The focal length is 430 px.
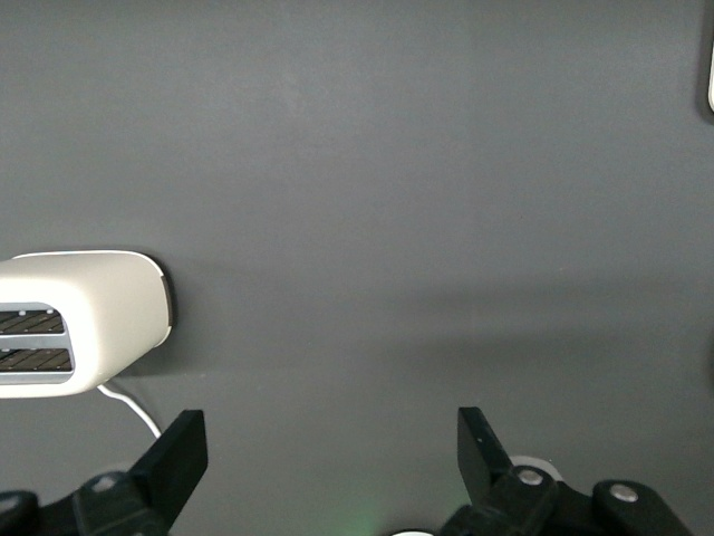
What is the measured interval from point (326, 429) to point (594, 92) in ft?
1.812

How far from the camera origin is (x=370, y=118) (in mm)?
519

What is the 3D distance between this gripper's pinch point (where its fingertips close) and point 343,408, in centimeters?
46.4

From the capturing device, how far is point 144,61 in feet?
1.705

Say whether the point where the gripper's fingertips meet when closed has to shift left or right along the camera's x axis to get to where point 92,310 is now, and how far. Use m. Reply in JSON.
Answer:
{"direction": "left", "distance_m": 0.266}

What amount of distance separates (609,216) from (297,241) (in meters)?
0.390

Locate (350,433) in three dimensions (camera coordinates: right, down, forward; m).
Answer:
(-0.014, 0.231, 0.619)

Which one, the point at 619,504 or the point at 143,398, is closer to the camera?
the point at 619,504

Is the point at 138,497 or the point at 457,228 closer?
the point at 138,497

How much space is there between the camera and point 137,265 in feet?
1.783

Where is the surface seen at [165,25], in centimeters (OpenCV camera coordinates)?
(-23.1, -29.4, 50.8)

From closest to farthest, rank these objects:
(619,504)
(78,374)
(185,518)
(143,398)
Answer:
(619,504), (78,374), (143,398), (185,518)

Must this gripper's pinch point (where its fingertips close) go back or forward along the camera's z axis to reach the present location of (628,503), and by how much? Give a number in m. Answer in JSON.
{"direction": "back", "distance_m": 0.072}

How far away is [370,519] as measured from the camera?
0.650 metres

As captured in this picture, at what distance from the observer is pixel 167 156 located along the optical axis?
544 millimetres

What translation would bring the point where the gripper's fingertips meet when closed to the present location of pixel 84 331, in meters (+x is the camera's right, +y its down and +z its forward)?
(-0.271, -0.003, 0.272)

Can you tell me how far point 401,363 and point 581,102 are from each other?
390 mm

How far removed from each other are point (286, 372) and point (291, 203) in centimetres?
23.3

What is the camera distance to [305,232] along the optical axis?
21.89 inches

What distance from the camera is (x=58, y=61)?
52.6cm

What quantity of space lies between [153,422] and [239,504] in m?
0.182

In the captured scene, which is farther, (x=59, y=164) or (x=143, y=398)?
(x=143, y=398)

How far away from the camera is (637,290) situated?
0.546 m

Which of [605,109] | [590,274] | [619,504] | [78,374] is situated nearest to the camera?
[619,504]

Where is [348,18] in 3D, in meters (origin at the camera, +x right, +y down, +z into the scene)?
(-0.014, -0.293, 0.494)

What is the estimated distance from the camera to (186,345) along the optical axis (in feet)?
1.981

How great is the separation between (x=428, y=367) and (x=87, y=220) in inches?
19.58
